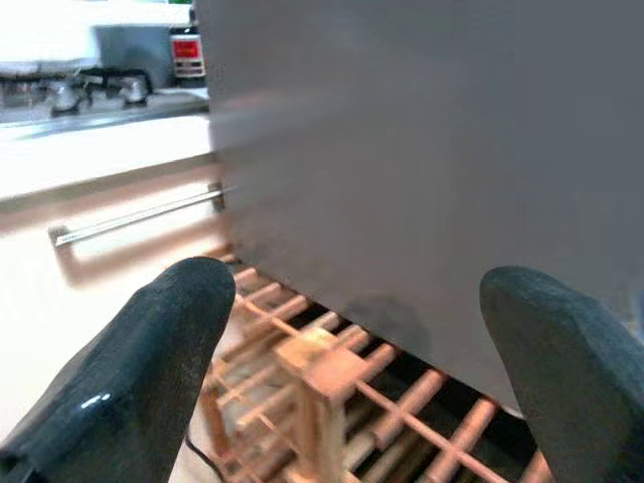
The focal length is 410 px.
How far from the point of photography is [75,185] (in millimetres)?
410

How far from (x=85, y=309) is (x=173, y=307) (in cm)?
45.4

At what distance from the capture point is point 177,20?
731 millimetres

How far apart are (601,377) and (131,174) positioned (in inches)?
18.53

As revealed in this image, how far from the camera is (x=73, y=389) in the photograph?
0.056m

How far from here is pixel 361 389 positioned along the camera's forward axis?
0.357 meters

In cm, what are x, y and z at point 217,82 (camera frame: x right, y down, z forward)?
(-11.7, -17.5, 44.6)

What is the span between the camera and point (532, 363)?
0.080 metres

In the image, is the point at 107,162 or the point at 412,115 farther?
the point at 107,162

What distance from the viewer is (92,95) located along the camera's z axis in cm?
52.2

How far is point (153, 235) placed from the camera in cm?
48.7

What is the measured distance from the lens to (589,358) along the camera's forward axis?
64 mm

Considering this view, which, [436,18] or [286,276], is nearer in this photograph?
[436,18]

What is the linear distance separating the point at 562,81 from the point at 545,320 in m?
0.207

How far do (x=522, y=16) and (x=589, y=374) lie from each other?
235 millimetres

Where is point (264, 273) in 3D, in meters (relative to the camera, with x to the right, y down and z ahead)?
(-0.075, 0.039, 0.504)

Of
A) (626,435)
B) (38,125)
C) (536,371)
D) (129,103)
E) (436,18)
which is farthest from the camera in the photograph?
(129,103)

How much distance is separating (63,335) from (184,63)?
554mm

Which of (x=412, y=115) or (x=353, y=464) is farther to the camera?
(x=353, y=464)

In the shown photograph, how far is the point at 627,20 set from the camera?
0.202m

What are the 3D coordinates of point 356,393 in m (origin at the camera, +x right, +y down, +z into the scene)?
(0.028, 0.136, 0.364)

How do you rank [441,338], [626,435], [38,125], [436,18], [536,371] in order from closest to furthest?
[626,435] < [536,371] < [436,18] < [441,338] < [38,125]

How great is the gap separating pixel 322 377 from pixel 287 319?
0.336 ft
